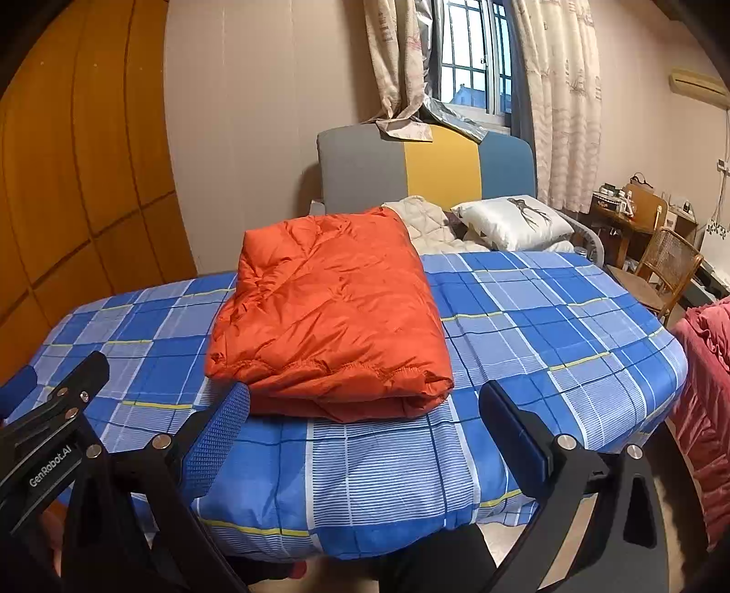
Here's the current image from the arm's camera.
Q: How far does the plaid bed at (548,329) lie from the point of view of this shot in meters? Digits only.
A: 0.437
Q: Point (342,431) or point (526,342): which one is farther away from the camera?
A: point (526,342)
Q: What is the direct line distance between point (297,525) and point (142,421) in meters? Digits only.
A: 0.284
